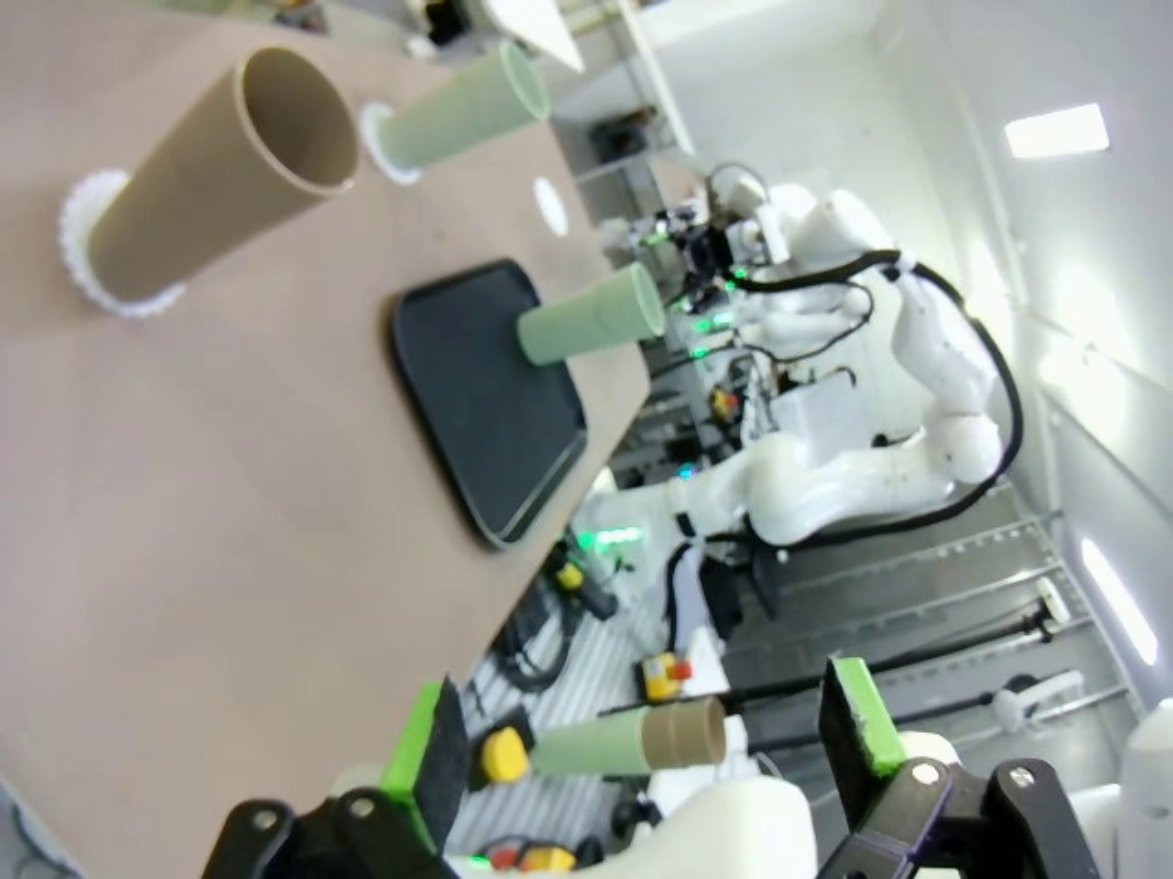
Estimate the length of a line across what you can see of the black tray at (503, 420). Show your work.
Actual span ≈ 25.8 cm
Edges: (444, 281), (543, 504)
Span in pixels = √((543 − 444)² + (504 − 281)²) = 244 px
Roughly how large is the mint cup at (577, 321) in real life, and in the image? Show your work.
Actual span ≈ 17.8 cm
Edges: (518, 339), (659, 297)
Span in pixels = √((659 − 518)² + (339 − 297)²) = 147 px
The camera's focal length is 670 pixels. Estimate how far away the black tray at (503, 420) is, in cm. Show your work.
Distance from the camera = focal length × actual span ÷ span in pixels = 670 × 25.8 ÷ 244 = 70.8 cm
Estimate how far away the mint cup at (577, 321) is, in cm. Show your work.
Distance from the camera = focal length × actual span ÷ span in pixels = 670 × 17.8 ÷ 147 = 81.1 cm
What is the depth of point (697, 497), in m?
1.132
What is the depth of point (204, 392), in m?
0.367
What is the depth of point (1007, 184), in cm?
333.1
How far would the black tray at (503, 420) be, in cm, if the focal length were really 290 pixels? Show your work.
Distance from the camera = focal length × actual span ÷ span in pixels = 290 × 25.8 ÷ 244 = 30.7 cm
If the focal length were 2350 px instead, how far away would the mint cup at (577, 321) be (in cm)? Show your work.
Distance from the camera = focal length × actual span ÷ span in pixels = 2350 × 17.8 ÷ 147 = 284.6 cm
